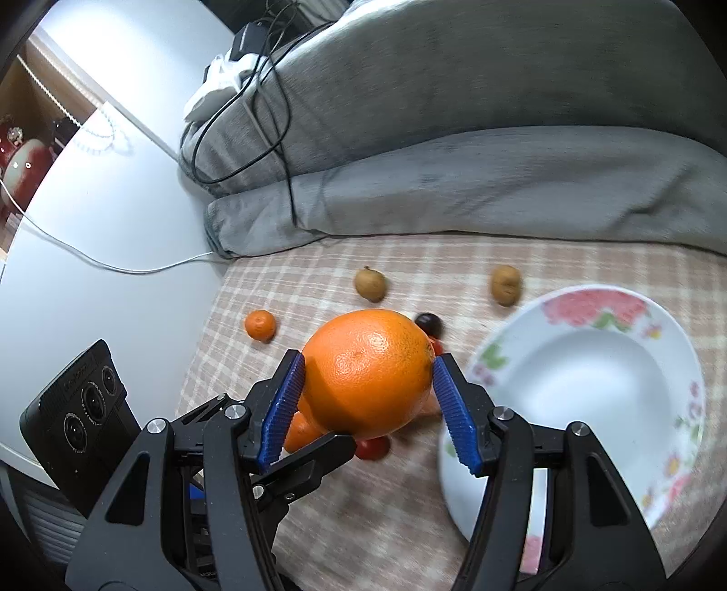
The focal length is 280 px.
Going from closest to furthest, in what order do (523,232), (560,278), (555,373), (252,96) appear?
1. (555,373)
2. (560,278)
3. (523,232)
4. (252,96)

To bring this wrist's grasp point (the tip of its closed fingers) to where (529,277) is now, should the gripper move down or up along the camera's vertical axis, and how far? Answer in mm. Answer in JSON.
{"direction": "up", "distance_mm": 44}

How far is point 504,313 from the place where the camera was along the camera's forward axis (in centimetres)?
19.1

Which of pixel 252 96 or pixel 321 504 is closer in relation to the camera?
pixel 321 504

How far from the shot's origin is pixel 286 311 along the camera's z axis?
0.318 m

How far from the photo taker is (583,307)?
135mm

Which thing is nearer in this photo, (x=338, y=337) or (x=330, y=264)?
(x=338, y=337)

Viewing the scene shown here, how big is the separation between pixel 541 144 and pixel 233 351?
1.332ft

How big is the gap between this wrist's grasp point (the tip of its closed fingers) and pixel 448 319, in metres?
0.106

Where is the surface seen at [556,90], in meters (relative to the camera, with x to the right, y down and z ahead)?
(0.138, -0.141, 0.127)

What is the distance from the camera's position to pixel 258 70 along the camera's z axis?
215mm

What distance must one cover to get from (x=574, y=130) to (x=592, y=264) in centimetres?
10.4

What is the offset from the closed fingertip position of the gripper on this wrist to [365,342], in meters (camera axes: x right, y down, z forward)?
(-0.001, -0.014, -0.014)

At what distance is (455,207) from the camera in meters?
0.218

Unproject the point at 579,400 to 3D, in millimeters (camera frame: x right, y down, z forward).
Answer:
(136, 72, 129)

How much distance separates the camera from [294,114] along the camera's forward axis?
0.238m

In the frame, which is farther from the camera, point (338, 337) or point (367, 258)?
point (367, 258)

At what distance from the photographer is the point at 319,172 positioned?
29.4 centimetres

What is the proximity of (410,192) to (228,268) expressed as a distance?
1.216 feet

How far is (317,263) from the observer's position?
0.330 meters

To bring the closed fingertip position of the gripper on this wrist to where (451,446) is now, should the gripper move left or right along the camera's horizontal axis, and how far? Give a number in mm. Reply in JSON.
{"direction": "right", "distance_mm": 49}

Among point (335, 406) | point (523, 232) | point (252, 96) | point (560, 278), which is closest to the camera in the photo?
point (335, 406)

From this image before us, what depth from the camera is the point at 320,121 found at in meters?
0.241

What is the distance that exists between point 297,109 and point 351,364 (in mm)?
247

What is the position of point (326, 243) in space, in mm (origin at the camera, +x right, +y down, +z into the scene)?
(-48, -53, 337)

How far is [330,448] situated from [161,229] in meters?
0.449

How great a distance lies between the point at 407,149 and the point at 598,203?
0.169 metres
